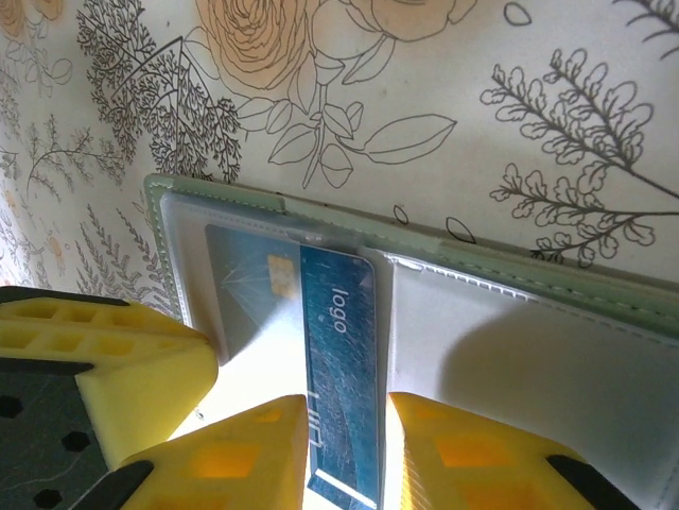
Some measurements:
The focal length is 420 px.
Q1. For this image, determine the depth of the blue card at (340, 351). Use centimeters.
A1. about 10.4cm

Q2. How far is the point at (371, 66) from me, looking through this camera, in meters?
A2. about 0.080m

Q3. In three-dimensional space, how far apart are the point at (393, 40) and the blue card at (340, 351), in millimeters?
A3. about 70mm

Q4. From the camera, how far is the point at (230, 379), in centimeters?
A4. about 14.2cm

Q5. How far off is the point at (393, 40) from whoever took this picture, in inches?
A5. about 3.0in

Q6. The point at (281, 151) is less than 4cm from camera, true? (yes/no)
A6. no

